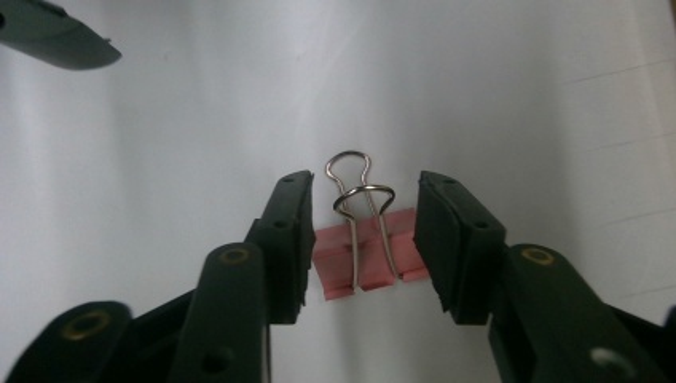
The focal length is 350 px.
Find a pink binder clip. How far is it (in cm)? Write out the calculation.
Location: (356, 259)
Edge pixels: (344, 152), (375, 287)
Apparent size = sqrt((375 - 344)^2 + (287 - 152)^2) = 139 px
Actual size ≈ 5.6 cm
Distance from the camera = focal length * actual size / apparent size = 350 * 5.6 / 139 = 14.1 cm
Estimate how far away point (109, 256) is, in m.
0.14
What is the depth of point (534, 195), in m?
0.14
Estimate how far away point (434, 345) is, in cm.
14.2
